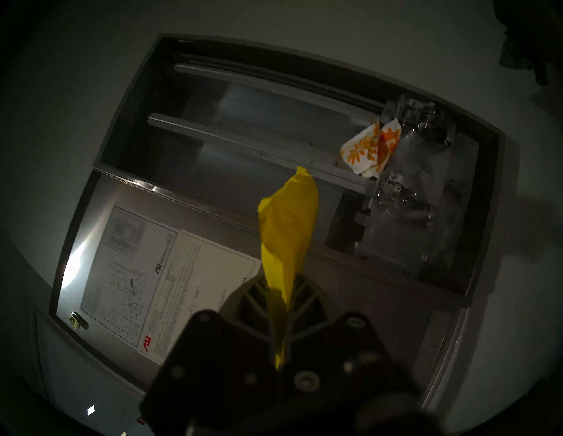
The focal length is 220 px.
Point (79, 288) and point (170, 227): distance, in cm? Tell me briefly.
Going straight from point (79, 288) to point (170, 227) covers 21.4 cm.
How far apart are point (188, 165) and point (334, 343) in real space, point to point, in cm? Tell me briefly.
The 3D distance between point (188, 165) and point (334, 343) comes to 44.1 cm.
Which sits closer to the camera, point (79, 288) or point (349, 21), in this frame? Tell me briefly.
Weighing point (79, 288) against point (349, 21) for camera distance, the nearer is point (79, 288).
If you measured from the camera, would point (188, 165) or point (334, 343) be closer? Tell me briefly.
Between point (188, 165) and point (334, 343), the one that comes first in depth is point (334, 343).
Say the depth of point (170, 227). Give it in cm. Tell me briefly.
The distance from the camera to point (170, 227) is 32.2 cm.
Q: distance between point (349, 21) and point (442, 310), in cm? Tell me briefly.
A string stretched from point (349, 21) to point (442, 310) would measure 56.9 cm.
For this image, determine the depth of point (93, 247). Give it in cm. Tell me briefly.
Measured from the camera, point (93, 247) is 32.2 cm away.
